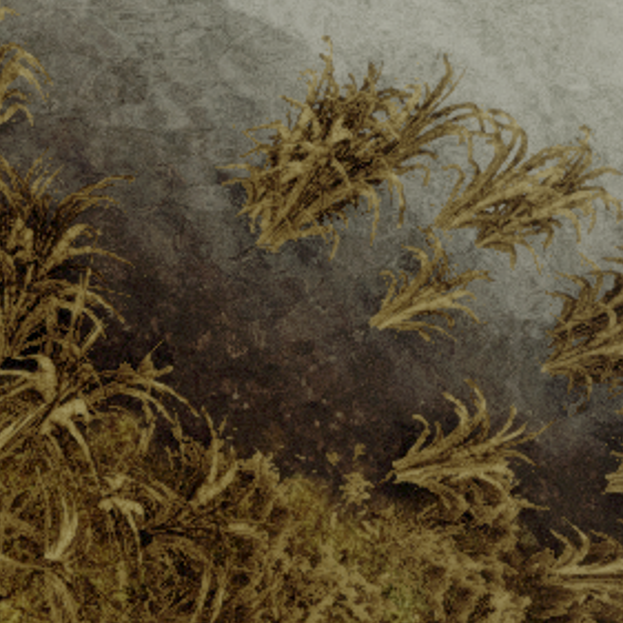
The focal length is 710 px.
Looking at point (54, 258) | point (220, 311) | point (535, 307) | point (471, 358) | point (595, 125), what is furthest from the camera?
point (595, 125)

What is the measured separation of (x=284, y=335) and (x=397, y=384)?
1052mm

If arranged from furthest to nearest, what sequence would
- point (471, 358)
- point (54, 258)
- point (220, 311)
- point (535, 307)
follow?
point (535, 307), point (471, 358), point (220, 311), point (54, 258)

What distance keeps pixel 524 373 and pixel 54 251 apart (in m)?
4.37

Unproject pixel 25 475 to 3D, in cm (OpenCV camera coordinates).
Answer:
(-183, 101, 457)

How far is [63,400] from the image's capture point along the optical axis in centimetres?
402

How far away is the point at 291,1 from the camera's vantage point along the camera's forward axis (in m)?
6.96

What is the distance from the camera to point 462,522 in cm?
584

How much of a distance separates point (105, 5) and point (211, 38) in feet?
3.28

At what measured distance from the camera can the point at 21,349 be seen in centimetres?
454

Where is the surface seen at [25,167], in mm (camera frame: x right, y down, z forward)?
(-2183, -1112, 5177)

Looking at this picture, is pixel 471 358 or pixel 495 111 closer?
pixel 495 111

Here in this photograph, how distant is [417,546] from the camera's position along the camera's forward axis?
534cm

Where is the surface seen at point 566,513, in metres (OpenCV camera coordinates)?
(2.10, 1.63, 6.31)

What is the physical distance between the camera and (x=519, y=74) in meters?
8.11

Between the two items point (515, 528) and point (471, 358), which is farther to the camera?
point (471, 358)

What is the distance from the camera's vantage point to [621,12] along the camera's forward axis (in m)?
9.46

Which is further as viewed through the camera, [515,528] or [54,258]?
[515,528]

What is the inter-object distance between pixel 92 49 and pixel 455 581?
5075mm

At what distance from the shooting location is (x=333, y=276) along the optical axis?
20.0 feet

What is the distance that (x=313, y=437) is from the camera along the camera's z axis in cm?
553

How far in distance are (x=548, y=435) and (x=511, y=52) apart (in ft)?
14.6

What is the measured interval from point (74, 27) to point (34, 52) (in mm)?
458
